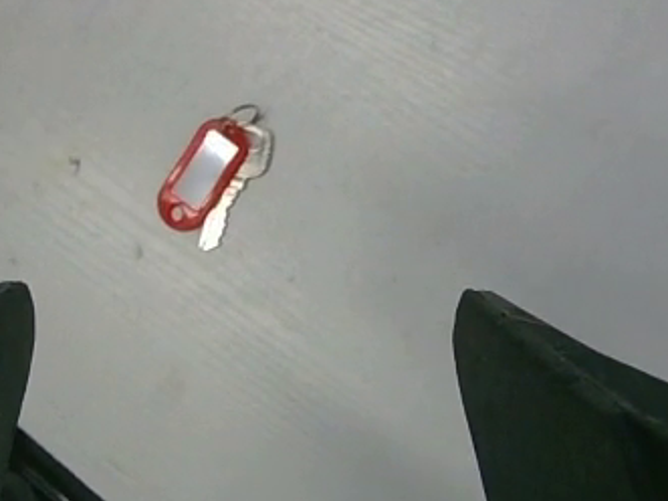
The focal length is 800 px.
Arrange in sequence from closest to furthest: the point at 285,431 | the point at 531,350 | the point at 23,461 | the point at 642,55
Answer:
the point at 531,350, the point at 642,55, the point at 285,431, the point at 23,461

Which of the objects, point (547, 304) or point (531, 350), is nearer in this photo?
point (531, 350)

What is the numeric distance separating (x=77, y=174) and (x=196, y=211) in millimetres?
54

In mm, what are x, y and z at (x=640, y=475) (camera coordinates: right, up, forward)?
(31, -23, 86)

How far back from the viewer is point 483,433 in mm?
139

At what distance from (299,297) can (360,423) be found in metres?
0.05

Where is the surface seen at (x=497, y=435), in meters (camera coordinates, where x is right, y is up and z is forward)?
(0.026, -0.029, 0.131)

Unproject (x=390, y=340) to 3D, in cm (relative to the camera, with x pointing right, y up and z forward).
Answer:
(2.0, -3.3, 30.0)

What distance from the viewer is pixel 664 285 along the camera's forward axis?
0.28m

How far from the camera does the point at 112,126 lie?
0.31 meters

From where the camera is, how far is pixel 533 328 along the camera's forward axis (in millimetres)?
126

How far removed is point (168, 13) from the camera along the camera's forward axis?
0.31m

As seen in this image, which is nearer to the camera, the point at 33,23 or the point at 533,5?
the point at 533,5

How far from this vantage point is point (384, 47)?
295 millimetres

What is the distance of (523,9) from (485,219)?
7.6 cm

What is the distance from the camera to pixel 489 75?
28.9 centimetres

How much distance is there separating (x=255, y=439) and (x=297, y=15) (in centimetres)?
16.4

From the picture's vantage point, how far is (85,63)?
1.033 feet

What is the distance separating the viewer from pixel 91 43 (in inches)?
12.35

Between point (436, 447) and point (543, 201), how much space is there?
97mm

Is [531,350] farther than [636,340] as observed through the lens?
No

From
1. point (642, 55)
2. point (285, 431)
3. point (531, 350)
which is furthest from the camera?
point (285, 431)
